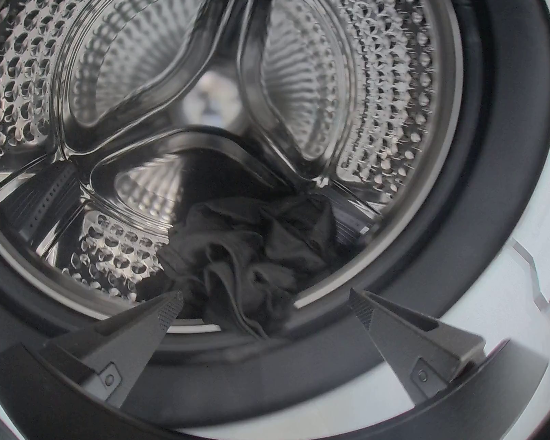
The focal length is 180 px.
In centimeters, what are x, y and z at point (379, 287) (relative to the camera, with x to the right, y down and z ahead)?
(8.5, 5.6, 13.0)

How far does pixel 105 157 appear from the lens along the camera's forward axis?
188 mm

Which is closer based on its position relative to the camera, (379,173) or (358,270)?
(358,270)

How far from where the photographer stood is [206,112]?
0.664ft

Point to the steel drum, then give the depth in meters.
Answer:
(140, 78), 0.146 meters

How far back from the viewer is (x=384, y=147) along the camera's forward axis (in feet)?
0.804

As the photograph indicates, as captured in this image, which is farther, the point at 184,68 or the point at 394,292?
the point at 184,68

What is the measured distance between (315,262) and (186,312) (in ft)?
0.428

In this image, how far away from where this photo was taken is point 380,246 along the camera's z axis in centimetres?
14.1

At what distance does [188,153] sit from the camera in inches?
9.25

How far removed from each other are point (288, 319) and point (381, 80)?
340 mm

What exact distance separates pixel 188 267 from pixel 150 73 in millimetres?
247

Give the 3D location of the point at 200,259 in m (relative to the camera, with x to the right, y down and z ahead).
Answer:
(-0.076, 0.042, 0.171)

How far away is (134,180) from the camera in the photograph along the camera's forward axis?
0.231 metres

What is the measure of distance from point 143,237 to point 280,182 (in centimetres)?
27.4

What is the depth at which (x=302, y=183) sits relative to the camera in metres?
0.354

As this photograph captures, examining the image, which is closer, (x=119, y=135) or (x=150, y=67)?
(x=150, y=67)

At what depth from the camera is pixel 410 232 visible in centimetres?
12.4
